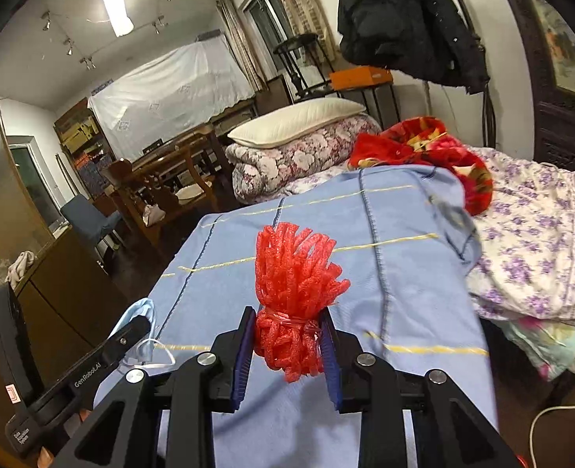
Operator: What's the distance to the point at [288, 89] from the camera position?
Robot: It's about 2.300 metres away.
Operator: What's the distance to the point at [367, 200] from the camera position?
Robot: It's about 0.397 metres away.
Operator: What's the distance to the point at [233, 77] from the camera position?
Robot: It's about 2.735 metres away.
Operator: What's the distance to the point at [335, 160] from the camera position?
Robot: It's about 1.137 metres away.
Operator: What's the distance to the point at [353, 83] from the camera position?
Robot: It's about 1.232 metres away.
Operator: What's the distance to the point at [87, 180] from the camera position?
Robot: It's about 2.396 metres away.
